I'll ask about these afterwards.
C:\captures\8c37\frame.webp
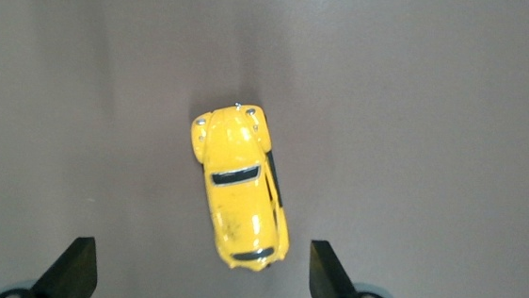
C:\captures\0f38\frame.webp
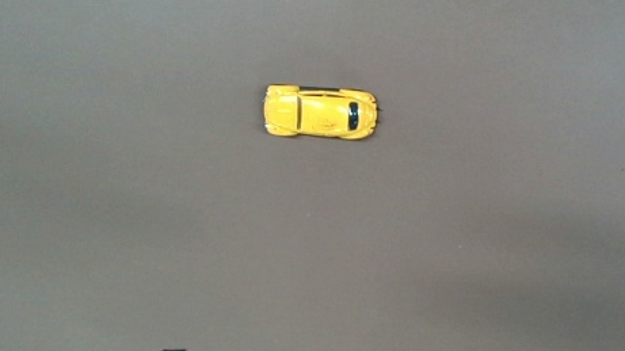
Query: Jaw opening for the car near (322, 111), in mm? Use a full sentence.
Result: In reality, the car near (322, 111) is 44 mm wide.
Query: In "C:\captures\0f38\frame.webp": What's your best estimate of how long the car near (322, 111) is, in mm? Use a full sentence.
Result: The estimated length of the car near (322, 111) is 107 mm.
